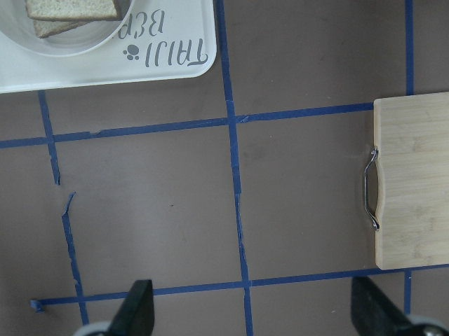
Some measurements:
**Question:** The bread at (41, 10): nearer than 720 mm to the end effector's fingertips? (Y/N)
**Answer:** Y

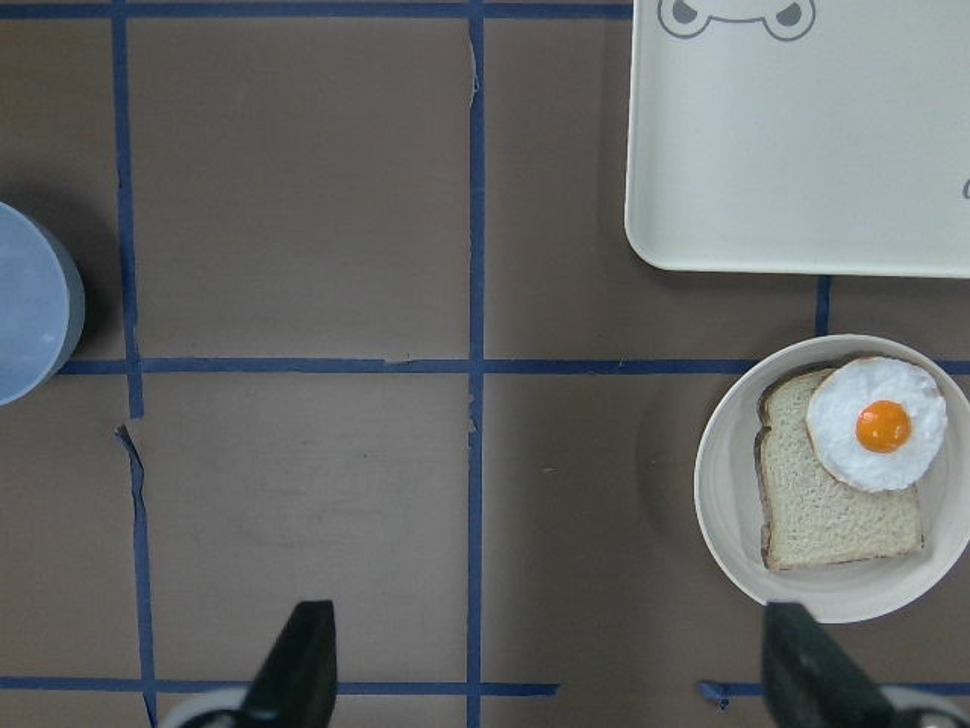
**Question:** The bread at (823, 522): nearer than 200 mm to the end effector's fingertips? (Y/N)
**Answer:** N

